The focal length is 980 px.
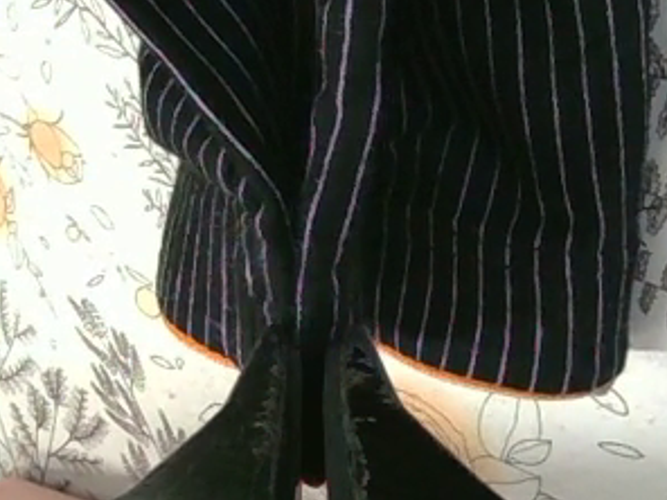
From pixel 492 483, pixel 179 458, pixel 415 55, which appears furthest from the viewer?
pixel 492 483

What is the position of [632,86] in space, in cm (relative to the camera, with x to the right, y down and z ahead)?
(4.9, -2.7, 15.9)

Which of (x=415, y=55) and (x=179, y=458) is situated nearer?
(x=179, y=458)

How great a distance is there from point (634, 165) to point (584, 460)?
7.2 centimetres

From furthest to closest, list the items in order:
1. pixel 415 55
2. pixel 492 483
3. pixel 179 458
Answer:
pixel 492 483, pixel 415 55, pixel 179 458

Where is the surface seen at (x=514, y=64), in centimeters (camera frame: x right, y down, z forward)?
(3.0, -3.1, 16.2)

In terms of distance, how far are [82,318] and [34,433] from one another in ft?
0.210

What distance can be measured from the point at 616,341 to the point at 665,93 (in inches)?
1.78

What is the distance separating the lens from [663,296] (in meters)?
0.181

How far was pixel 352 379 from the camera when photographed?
116mm

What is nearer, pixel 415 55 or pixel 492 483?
pixel 415 55

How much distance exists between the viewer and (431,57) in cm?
16.8

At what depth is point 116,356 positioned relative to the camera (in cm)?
27.8

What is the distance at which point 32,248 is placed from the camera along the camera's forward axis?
10.88 inches

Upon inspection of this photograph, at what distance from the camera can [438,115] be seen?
172mm

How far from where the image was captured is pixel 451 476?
88 millimetres

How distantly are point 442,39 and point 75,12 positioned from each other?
4.02 inches

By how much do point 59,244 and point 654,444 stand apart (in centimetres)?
16.2

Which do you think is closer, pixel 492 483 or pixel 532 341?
pixel 532 341

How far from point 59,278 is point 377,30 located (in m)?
0.159

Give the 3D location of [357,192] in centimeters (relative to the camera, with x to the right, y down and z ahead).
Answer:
(0.3, -0.8, 14.1)

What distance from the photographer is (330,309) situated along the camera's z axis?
0.448ft

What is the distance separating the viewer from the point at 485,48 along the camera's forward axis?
163 millimetres
